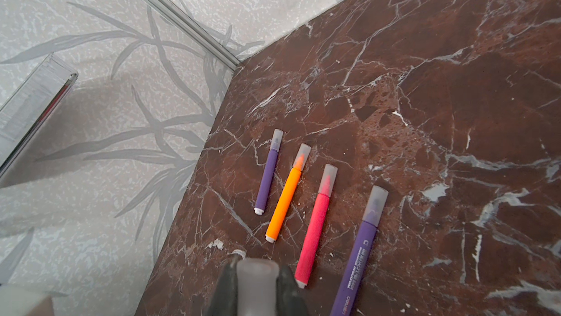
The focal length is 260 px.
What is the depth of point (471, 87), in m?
0.263
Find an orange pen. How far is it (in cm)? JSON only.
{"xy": [285, 200], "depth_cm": 36.7}
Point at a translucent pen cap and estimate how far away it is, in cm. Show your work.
Pixel: (379, 195)
Endpoints: (369, 222), (381, 188)
Apparent size = √((381 − 369)² + (222 − 188)²) = 36 px
Real size ≈ 3.5 cm
Depth = focal length × real size / apparent size = 260 × 3.5 / 36 = 25.3 cm
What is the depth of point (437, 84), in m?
0.290
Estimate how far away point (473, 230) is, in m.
0.209
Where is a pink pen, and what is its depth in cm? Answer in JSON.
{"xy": [329, 172], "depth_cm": 33.2}
